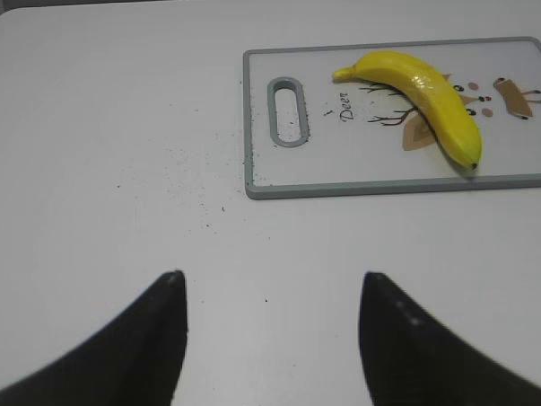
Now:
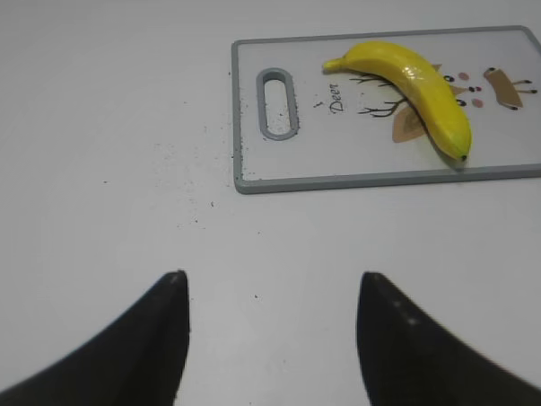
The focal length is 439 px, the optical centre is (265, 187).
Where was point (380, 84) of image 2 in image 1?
[390, 93]
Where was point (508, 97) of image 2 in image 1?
[518, 107]
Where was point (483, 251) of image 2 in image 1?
[494, 258]
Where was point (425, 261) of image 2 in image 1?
[436, 268]
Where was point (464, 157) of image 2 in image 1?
[474, 165]
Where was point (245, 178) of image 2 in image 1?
[256, 184]
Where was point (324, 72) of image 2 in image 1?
[334, 81]
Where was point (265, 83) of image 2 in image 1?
[275, 92]
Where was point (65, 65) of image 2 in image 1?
[80, 72]
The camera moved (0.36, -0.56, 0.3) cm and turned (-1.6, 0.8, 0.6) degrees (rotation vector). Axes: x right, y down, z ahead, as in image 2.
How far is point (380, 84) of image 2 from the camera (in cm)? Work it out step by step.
In image 1: (390, 93)
Lens distortion: small
With the camera's turn undone = (390, 93) rotated by (1.6, -0.8, -0.6) degrees = (383, 79)
Parallax in y = 79 − 84 = -5 px, too small to triangulate
Estimated depth ≈ 47.6 cm
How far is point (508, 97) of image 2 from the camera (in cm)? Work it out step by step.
In image 1: (518, 107)
Lens distortion: small
With the camera's turn undone = (518, 107) rotated by (1.6, -0.8, -0.6) degrees = (510, 92)
Parallax in y = 92 − 97 = -5 px, too small to triangulate
Estimated depth ≈ 45.4 cm
